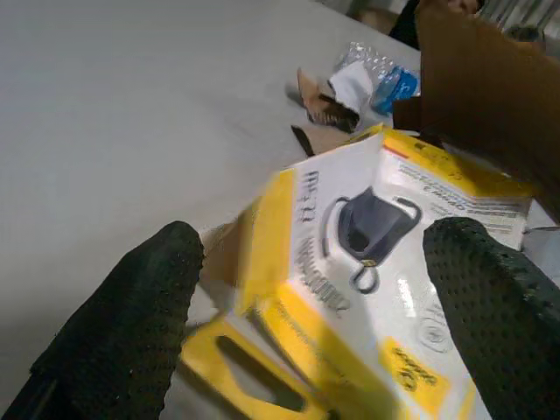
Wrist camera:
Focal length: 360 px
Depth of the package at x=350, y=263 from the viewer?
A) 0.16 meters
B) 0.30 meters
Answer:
A
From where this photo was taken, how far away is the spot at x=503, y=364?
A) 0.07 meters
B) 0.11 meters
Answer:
A
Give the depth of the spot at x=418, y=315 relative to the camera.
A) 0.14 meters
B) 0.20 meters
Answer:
A
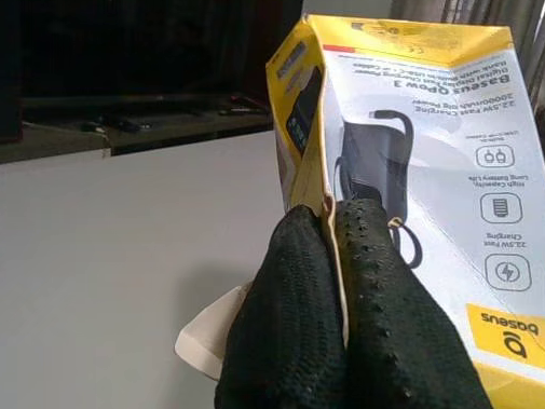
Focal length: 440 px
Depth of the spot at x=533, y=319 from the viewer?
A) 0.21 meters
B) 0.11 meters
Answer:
B
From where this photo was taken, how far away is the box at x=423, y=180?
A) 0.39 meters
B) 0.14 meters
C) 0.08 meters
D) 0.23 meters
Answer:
B
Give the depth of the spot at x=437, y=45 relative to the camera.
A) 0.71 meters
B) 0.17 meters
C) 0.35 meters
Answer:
B
